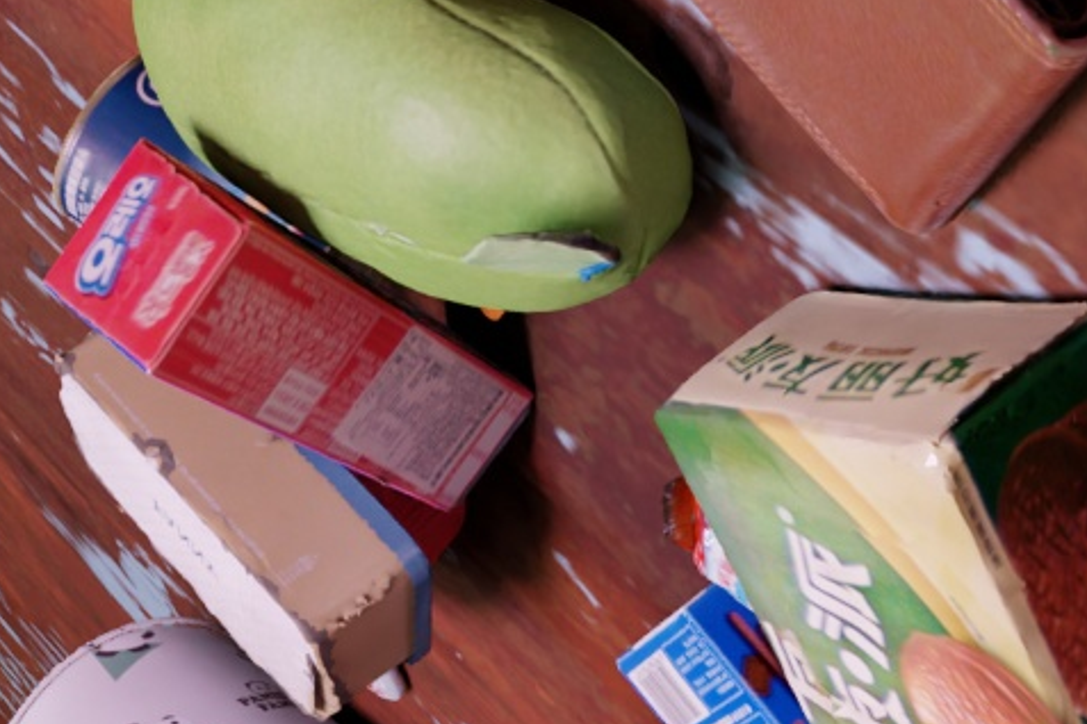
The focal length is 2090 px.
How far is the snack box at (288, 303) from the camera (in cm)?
69.3
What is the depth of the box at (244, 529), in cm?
80.8
